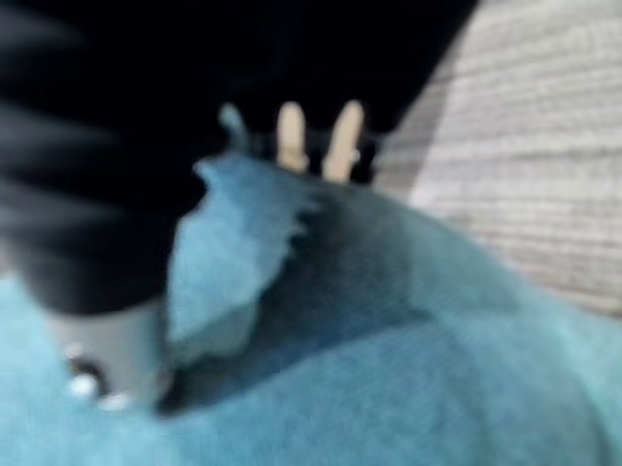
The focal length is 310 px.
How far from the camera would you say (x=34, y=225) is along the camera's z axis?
0.06 m

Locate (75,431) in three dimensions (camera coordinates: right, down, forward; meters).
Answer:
(-0.068, 0.056, 0.094)

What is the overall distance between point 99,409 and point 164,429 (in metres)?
0.02

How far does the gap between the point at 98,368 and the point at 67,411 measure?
1.42 inches

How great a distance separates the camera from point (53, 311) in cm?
6.6

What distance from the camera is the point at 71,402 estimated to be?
0.322 feet

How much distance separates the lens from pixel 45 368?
0.339 ft

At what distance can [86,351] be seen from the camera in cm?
7.2

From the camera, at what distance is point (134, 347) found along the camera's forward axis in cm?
7.6

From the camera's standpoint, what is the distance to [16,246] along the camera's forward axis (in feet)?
0.20

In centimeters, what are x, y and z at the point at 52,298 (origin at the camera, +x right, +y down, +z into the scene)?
(-5.1, 1.1, 6.4)

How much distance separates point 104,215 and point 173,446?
0.07 m

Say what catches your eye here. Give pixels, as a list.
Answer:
- fabric [389, 369]

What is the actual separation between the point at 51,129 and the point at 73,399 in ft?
0.28

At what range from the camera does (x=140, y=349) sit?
7.8 cm
